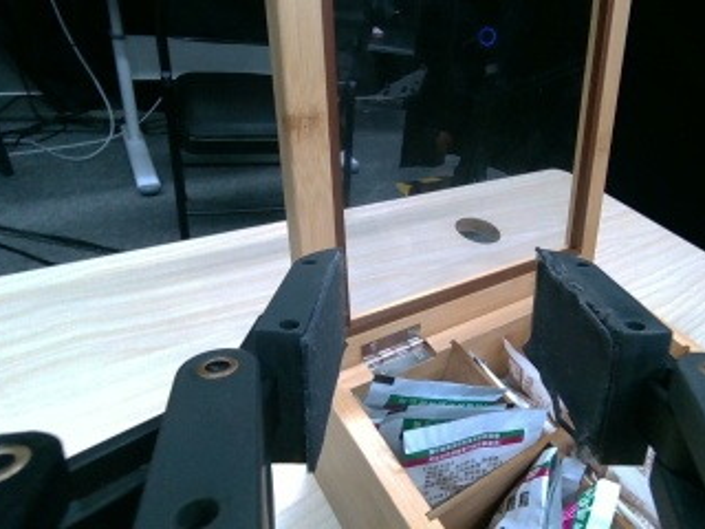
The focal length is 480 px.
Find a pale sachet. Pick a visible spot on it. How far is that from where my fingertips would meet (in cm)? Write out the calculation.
Where the fingertips would meet: pixel (441, 295), depth ≈ 11.4 cm
Pale sachet: pixel (457, 448), depth ≈ 21.0 cm
Ahead = object depth − fingertip depth = 21.0 − 11.4 = 9.6 cm
Right of the fingertips ≈ 1.5 cm
Down from the fingertips ≈ 7.3 cm
Straight-line distance = √(ahead² + right² + down²) = √(9.6² + 1.5² + 7.3²) = 12.2 cm
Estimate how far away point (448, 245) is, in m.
0.268
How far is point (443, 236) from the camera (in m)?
0.264
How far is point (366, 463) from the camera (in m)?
0.202
